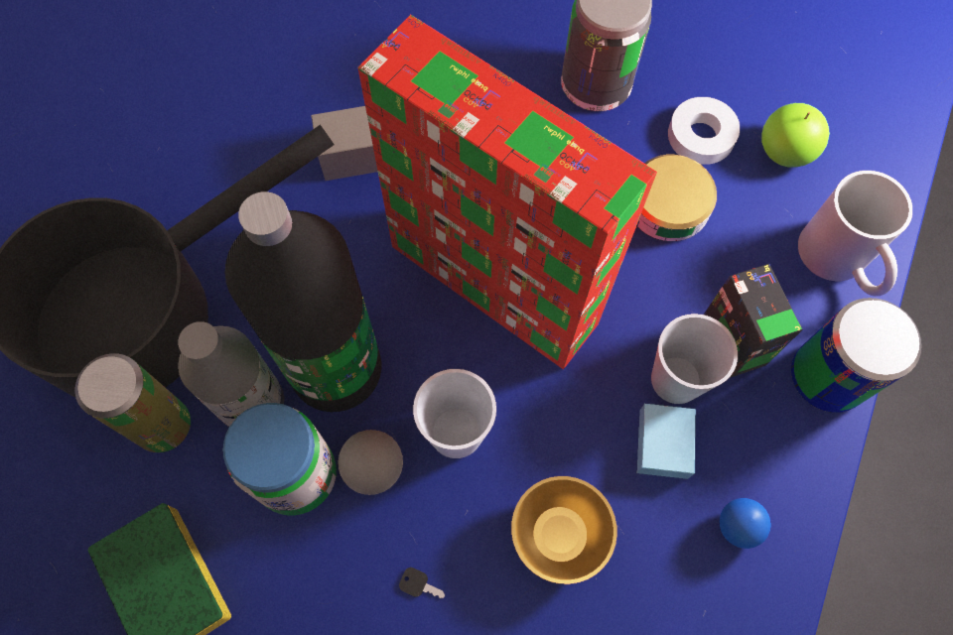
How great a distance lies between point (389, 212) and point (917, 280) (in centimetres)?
145.4

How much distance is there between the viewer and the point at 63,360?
82.4cm

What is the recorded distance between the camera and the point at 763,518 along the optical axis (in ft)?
2.428

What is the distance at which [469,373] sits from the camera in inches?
29.04

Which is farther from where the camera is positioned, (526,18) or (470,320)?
(526,18)

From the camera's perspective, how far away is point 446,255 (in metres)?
0.790

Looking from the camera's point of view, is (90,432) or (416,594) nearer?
(416,594)

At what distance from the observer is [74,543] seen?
30.21 inches

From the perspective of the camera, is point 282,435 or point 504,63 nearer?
point 282,435

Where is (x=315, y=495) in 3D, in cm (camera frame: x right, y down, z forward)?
(-13.8, 15.2, 74.1)

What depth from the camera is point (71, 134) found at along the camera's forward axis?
0.919m

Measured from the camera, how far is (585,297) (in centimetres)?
66.2

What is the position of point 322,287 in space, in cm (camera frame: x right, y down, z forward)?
(-10.5, -2.1, 58.9)

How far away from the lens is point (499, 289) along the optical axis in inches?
30.25

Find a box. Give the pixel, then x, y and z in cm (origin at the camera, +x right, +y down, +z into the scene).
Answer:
(754, 317), at (23.8, 0.0, 74.2)

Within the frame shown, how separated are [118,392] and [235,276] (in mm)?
171

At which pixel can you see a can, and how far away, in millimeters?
(677,198), 856 millimeters

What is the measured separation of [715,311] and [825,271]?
0.436ft

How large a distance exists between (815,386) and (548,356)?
9.56 inches
